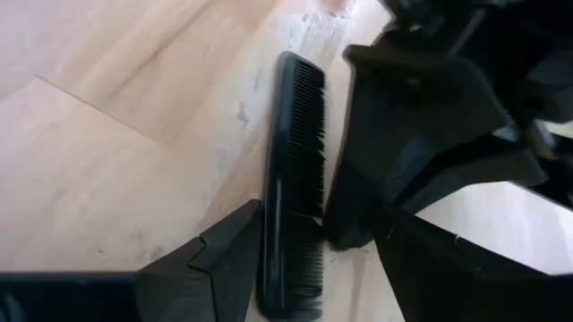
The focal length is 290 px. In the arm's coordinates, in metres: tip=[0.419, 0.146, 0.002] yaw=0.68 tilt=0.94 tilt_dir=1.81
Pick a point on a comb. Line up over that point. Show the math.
Comb: pixel (291, 197)
Spot straight below the gripper: (311, 216)
Error right in the image ≈ -0.009 m
Error up in the image ≈ 0.005 m
Image right, in the arm's axes = (cos(yaw), sin(yaw)) = (cos(0.68), sin(0.68)) = (0.778, 0.629)
Image up, in the arm's axes = (-sin(yaw), cos(yaw)) = (-0.629, 0.778)
Move = error right × image right + error up × image up = -0.009 × (0.778, 0.629) + 0.005 × (-0.629, 0.778) = (-0.010, -0.002) m
Target = tip + move = (0.419, 0.146) + (-0.010, -0.002) = (0.409, 0.144) m
Distance to move = √((-0.010)² + (-0.002)²) = 0.010 m
Lined up to begin with (within 0.02 m)? 0.010 < 0.02, so yes
